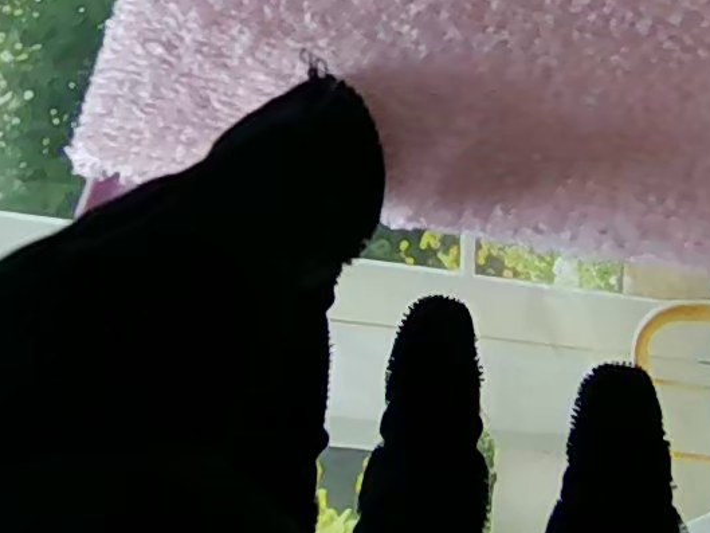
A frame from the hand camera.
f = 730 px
Query: How far would I have to move to get from point (365, 410) to point (651, 292) in a straight line? Give it in mm.
Result: about 255 millimetres
Query: What distance separates point (359, 402) from the camera? Give it in mm.
Result: about 562 millimetres
Query: what is distance of point (12, 149) to the camera
Give it in mm.
Result: about 527 millimetres
Query: From where this photo was taken, how far away is point (522, 428)? Give it in mm.
Result: about 588 millimetres
Query: Report the depth value at point (691, 289). Give it in mm.
Result: about 554 millimetres
Query: Estimate the distance from the camera to point (599, 283). Give it in mm.
Result: about 628 millimetres
Query: More than 400 millimetres between the camera and point (365, 410)? Return a boolean.
Result: true
